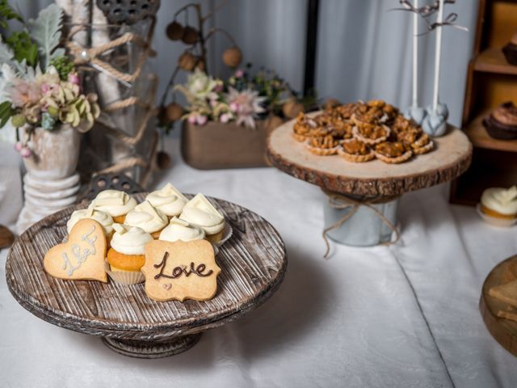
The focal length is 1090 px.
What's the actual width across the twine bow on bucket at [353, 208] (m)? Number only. 0.096
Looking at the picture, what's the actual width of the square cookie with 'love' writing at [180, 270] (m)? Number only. 0.087
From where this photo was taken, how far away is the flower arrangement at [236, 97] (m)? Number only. 1.732
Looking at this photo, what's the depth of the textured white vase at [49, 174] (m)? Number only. 1.500
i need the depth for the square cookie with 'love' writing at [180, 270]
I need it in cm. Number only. 119.9
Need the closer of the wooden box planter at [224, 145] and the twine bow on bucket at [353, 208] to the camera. twine bow on bucket
